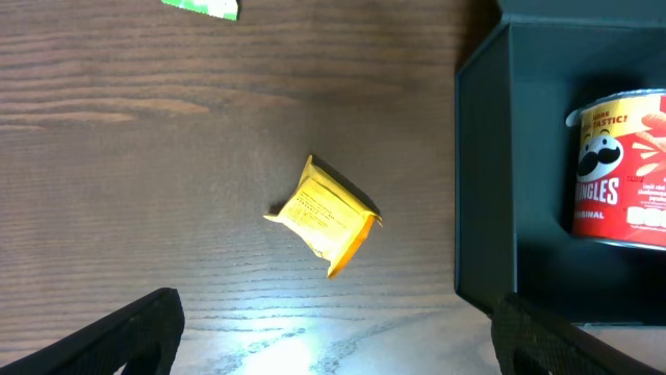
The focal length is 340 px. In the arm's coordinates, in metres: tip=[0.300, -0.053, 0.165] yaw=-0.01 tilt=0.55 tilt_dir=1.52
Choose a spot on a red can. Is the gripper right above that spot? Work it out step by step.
Red can: at (620, 171)
Where the gripper would land: (327, 254)
Offset right in the image ≈ 0.191 m
Offset up in the image ≈ 0.059 m
Image right, in the arm's axes = (cos(yaw), sin(yaw)) = (cos(-0.01), sin(-0.01)) = (1.000, -0.010)
Image up, in the arm's axes = (-sin(yaw), cos(yaw)) = (0.010, 1.000)
Move = offset right · image right + offset up · image up = 0.191 · (1.000, -0.010) + 0.059 · (0.010, 1.000) = (0.192, 0.057) m
New position = tip + move = (0.300, -0.053) + (0.192, 0.057) = (0.492, 0.004) m
Length of the move = √(0.192² + 0.057²) = 0.200 m
Lined up (within 0.02 m)? 0.200 ≥ 0.02, so no
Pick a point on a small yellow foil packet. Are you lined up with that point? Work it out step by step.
Small yellow foil packet: at (325, 214)
Where the gripper would land: (327, 254)
Offset right in the image ≈ -0.002 m
Offset up in the image ≈ 0.029 m
Image right, in the arm's axes = (cos(yaw), sin(yaw)) = (cos(-0.01), sin(-0.01)) = (1.000, -0.010)
Image up, in the arm's axes = (-sin(yaw), cos(yaw)) = (0.010, 1.000)
Move = offset right · image right + offset up · image up = -0.002 · (1.000, -0.010) + 0.029 · (0.010, 1.000) = (-0.002, 0.029) m
New position = tip + move = (0.300, -0.053) + (-0.002, 0.029) = (0.298, -0.024) m
Length of the move = √((-0.002)² + 0.029²) = 0.029 m
Lined up (within 0.02 m)? 0.029 ≥ 0.02, so no
